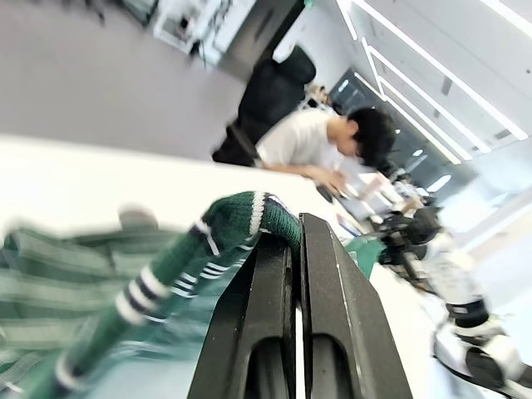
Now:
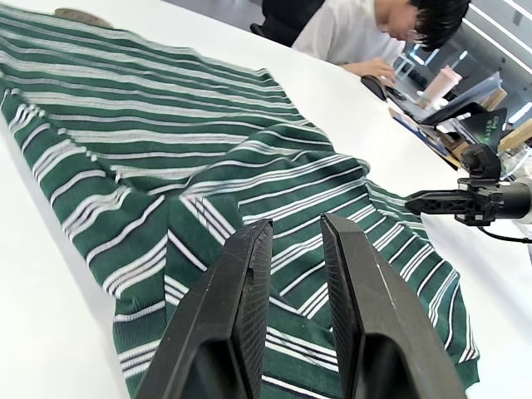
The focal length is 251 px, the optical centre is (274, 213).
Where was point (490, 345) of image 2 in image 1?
out of view
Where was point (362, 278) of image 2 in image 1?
on the gripper
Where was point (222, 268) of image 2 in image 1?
on the gripper
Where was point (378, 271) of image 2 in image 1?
on the gripper
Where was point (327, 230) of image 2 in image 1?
on the gripper
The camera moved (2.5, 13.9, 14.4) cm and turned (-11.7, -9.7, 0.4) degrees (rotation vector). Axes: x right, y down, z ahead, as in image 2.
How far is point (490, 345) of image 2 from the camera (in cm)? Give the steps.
Match in image 1: out of view, so can't triangulate
Estimated depth ≈ 28.3 cm
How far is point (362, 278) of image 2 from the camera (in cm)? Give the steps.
Match in image 1: it moves with the camera, so can't triangulate
Estimated depth ≈ 6.2 cm
